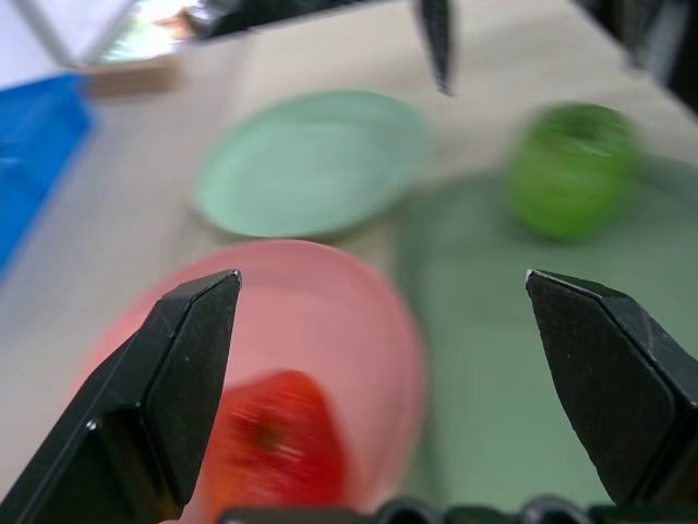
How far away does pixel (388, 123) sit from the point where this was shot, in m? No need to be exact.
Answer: 0.37 metres
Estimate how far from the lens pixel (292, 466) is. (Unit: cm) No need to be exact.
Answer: 16 centimetres
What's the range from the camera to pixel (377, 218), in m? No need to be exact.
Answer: 0.31 metres
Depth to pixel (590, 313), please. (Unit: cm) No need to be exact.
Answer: 8 centimetres
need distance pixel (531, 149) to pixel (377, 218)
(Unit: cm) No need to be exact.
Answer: 11 centimetres
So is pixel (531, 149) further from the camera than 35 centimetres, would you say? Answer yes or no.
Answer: no
